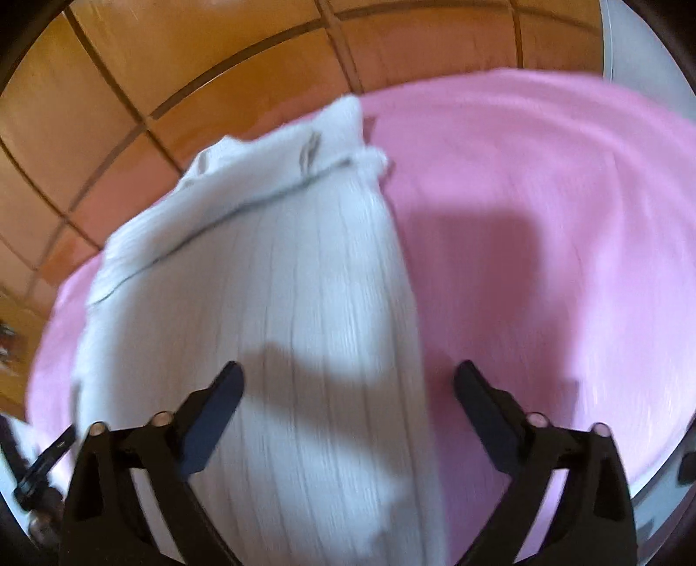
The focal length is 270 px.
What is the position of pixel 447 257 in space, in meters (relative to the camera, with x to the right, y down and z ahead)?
(0.066, -0.022, 0.166)

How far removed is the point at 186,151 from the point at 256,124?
0.505 feet

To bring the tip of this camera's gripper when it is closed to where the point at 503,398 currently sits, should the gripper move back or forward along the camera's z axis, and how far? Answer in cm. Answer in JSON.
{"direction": "back", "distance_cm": 4.7}

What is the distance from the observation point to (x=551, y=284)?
0.13m

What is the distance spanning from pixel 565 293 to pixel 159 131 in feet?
2.05

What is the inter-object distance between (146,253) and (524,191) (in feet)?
1.32

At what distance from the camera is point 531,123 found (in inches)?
8.52

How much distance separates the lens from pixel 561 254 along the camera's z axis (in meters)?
0.14

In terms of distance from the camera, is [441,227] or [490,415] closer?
[490,415]

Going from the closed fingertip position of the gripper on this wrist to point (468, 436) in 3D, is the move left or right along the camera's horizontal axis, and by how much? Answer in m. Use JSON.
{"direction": "right", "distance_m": 0.060}

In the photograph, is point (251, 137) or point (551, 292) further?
point (251, 137)

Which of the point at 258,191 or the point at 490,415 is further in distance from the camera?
the point at 258,191

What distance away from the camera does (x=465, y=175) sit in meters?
0.20

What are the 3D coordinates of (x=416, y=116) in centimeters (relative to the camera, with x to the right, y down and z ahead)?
(8.8, -21.9, 27.9)

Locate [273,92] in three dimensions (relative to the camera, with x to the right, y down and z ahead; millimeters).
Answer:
(-131, -355, 370)

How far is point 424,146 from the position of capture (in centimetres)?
23.6

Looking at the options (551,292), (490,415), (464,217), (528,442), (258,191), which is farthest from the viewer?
(258,191)

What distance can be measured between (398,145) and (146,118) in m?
0.47

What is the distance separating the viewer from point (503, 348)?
0.13 meters

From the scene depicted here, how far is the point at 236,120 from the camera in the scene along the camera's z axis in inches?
15.62

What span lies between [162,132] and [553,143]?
617 millimetres

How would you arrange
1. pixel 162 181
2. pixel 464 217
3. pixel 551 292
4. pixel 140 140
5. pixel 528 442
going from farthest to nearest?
pixel 162 181
pixel 140 140
pixel 464 217
pixel 551 292
pixel 528 442

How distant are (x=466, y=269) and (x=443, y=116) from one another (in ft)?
0.77

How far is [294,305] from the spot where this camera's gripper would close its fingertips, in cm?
6.0

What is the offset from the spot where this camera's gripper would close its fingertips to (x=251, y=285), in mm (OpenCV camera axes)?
(-72, -41, 61)

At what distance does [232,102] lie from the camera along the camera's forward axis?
364mm

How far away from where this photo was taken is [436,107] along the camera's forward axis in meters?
0.28
